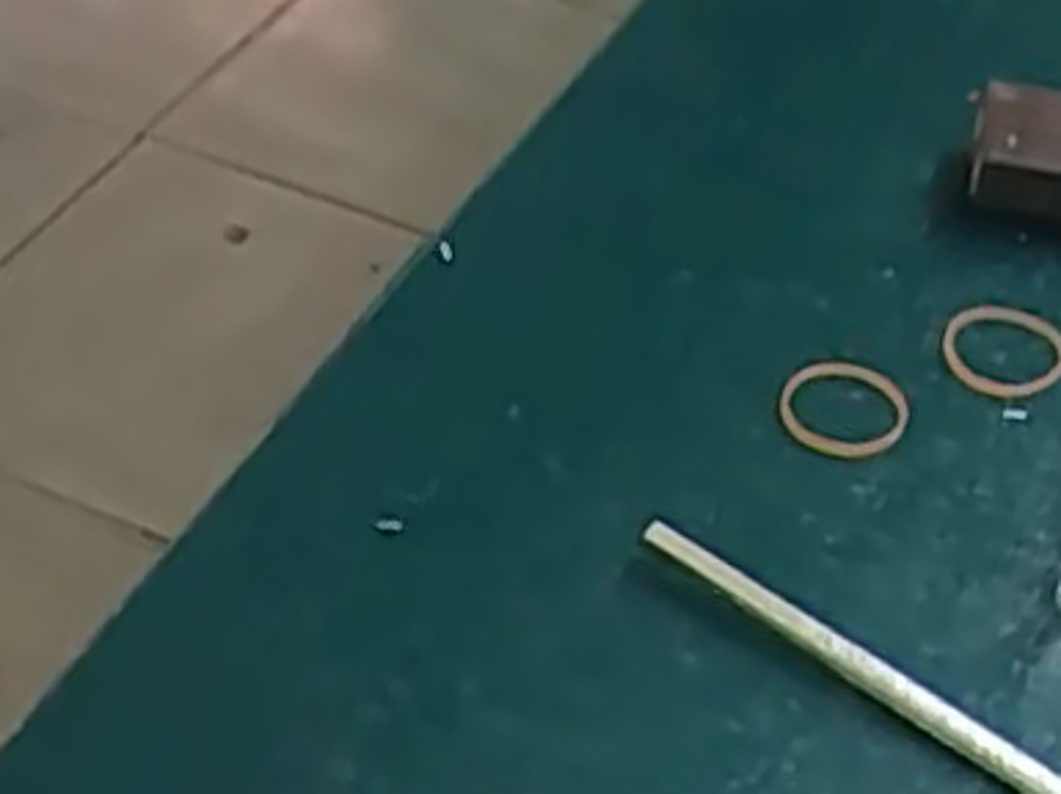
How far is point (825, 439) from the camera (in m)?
0.383
